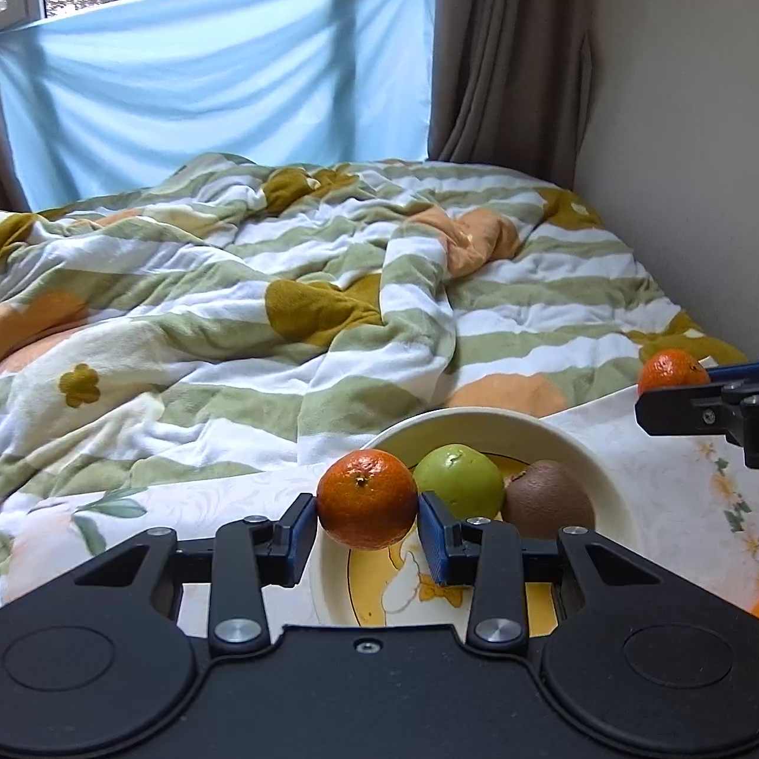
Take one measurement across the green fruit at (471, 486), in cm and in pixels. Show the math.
True span: about 5.1 cm
Opposite edges: (426, 454), (501, 508)
Span in the image = sqrt((501 - 426)^2 + (508 - 454)^2) = 92 px
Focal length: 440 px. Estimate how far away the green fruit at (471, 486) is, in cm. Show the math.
Depth = focal length * true span / span in the image = 440 * 5.1 / 92 = 24.4 cm
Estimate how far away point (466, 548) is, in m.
0.104
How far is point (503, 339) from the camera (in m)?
0.628
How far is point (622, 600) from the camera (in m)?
0.064
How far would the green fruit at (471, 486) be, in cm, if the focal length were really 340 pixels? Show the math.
Depth = focal length * true span / span in the image = 340 * 5.1 / 92 = 18.8 cm
